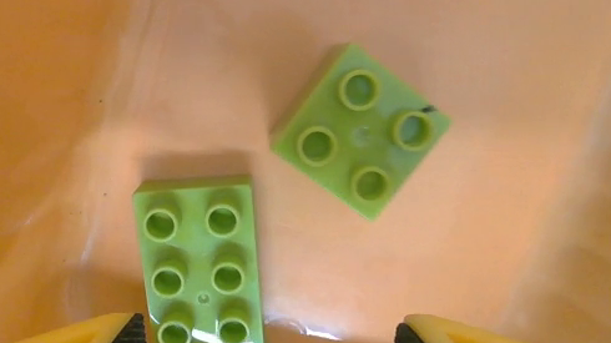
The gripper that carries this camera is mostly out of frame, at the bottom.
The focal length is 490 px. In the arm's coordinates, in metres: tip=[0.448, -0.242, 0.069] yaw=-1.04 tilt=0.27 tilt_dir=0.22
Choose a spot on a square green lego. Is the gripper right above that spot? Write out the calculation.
Square green lego: at (360, 140)
Going straight down, the gripper lands at: (258, 257)
Offset right in the picture ≈ 0.025 m
Offset up in the picture ≈ 0.032 m
Picture right, in the arm's axes = (cos(yaw), sin(yaw)) = (cos(-1.04), sin(-1.04)) = (0.506, -0.862)
Picture up, in the arm's axes = (-sin(yaw), cos(yaw)) = (0.862, 0.506)
Move = offset right * picture right + offset up * picture up = 0.025 * (0.506, -0.862) + 0.032 * (0.862, 0.506) = (0.040, -0.005) m
Goal = tip + move = (0.448, -0.242) + (0.040, -0.005) = (0.488, -0.247) m
Distance to move = sqrt(0.040^2 + (-0.005)^2) = 0.040 m
Lined up (within 0.02 m)? 0.040 >= 0.02, so no
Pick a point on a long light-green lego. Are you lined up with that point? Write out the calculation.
Long light-green lego: at (201, 286)
Going straight down, the gripper lands at: (258, 257)
Offset right in the picture ≈ -0.015 m
Offset up in the picture ≈ -0.008 m
Picture right, in the arm's axes = (cos(yaw), sin(yaw)) = (cos(-1.04), sin(-1.04)) = (0.506, -0.862)
Picture up, in the arm's axes = (-sin(yaw), cos(yaw)) = (0.862, 0.506)
Move = offset right * picture right + offset up * picture up = -0.015 * (0.506, -0.862) + (-0.008) * (0.862, 0.506) = (-0.014, 0.009) m
Goal = tip + move = (0.448, -0.242) + (-0.014, 0.009) = (0.434, -0.233) m
Distance to move = sqrt((-0.014)^2 + 0.009^2) = 0.017 m
Lined up (within 0.02 m)? 0.017 < 0.02, so yes
